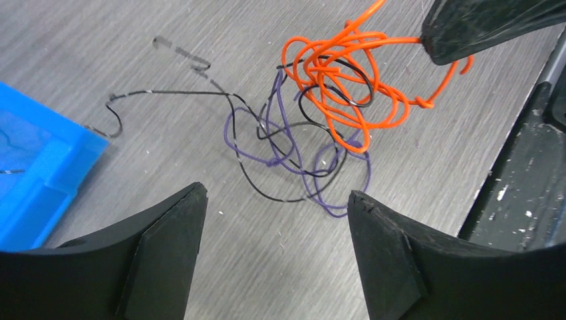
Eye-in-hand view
### what's the side-to-side gap from the fingers to the blue plastic bin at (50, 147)
A rough figure will do.
Left 139 mm

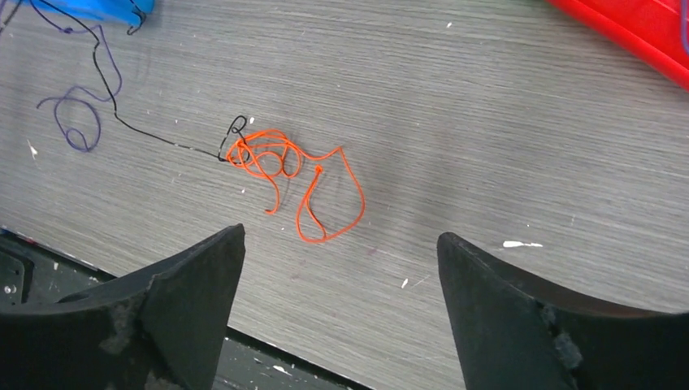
### what's the side-to-side gap from the fingers to the blue bin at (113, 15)
A rough figure will do.
Left 192 mm

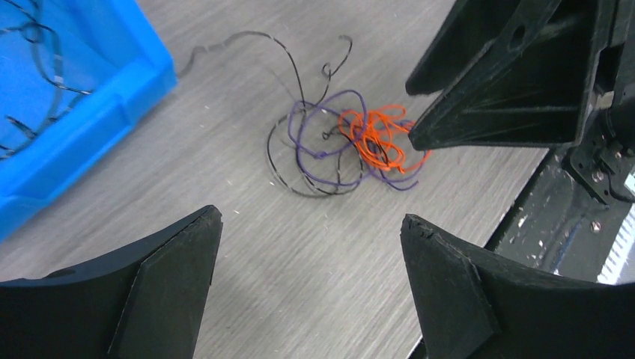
### what's the side-to-side gap from the fingers to the blue plastic bin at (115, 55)
A rough figure will do.
Left 134 mm

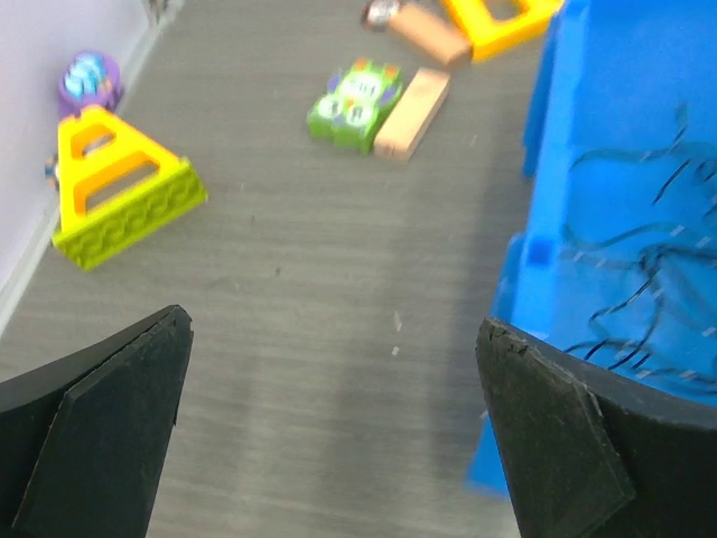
### what's the side-to-side gap from the fingers to the blue plastic bin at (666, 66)
A rough figure will do.
Right 176 mm

